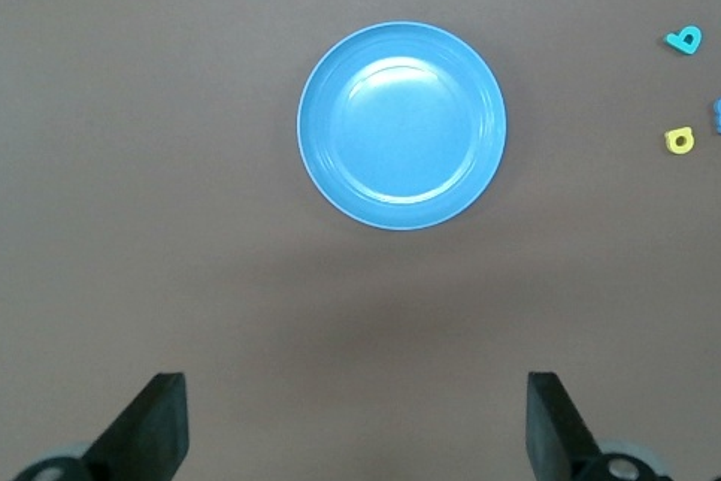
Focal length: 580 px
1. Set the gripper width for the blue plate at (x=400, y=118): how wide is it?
19.6 centimeters
